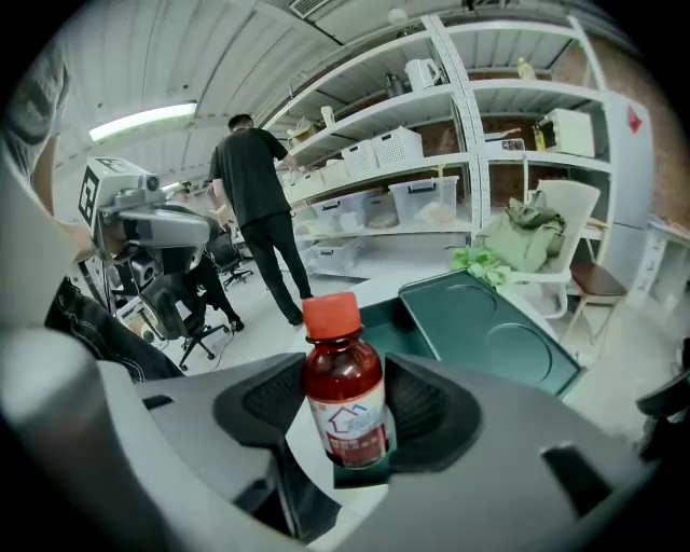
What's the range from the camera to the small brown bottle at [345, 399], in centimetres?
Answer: 8.0 cm.
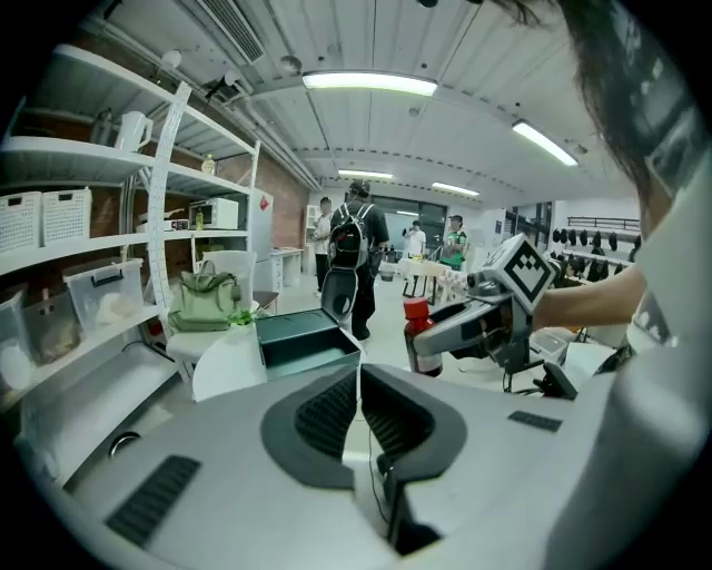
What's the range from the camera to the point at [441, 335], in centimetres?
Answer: 16.2 cm.
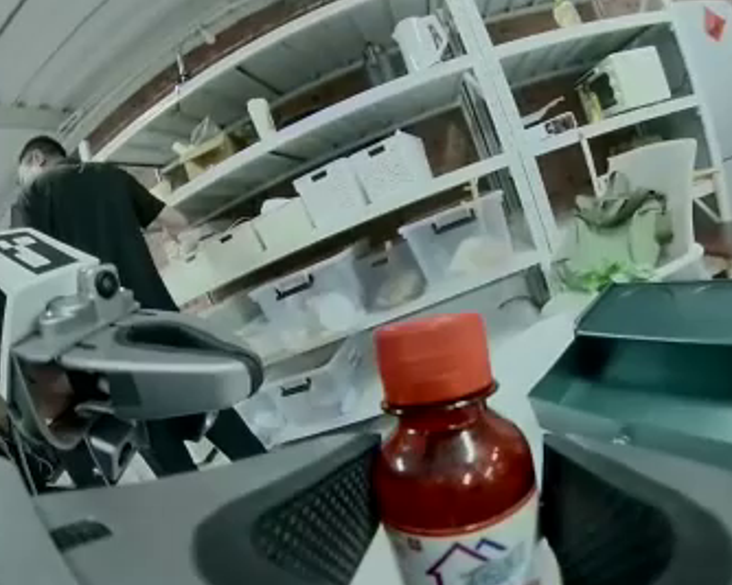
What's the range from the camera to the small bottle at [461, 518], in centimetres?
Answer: 8.1 cm.
